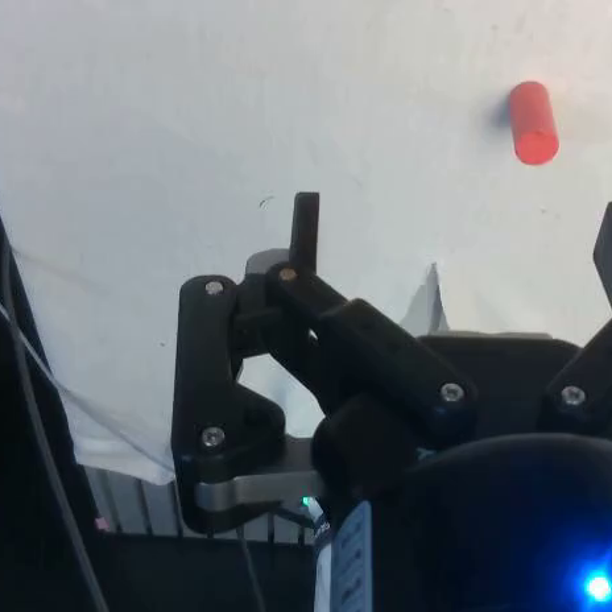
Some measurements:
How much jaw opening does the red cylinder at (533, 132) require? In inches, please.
1.0 inches.
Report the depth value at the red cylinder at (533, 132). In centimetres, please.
52.7 centimetres.
